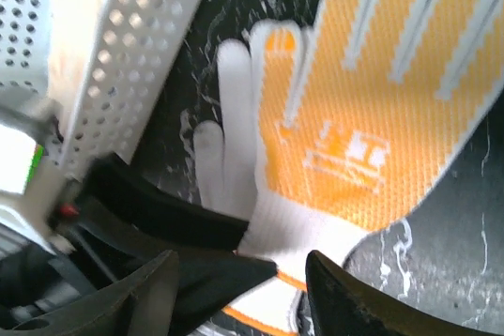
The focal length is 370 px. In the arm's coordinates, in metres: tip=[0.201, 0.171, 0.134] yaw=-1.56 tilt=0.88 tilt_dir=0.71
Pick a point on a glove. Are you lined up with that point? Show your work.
Glove: at (389, 120)
Going straight down, the gripper lands at: (353, 207)
Offset right in the picture ≈ 0.016 m
Offset up in the picture ≈ 0.054 m
Picture right, in the arm's axes = (cos(yaw), sin(yaw)) = (cos(-1.56), sin(-1.56)) = (0.011, -1.000)
Picture up, in the arm's axes = (-sin(yaw), cos(yaw)) = (1.000, 0.011)
Move = offset right · picture right + offset up · picture up = 0.016 · (0.011, -1.000) + 0.054 · (1.000, 0.011) = (0.054, -0.015) m
Target = tip + move = (0.201, 0.171) + (0.054, -0.015) = (0.255, 0.156) m
Length of the move = √(0.054² + (-0.015)²) = 0.056 m
Lined up (within 0.02 m)? 0.056 ≥ 0.02, so no
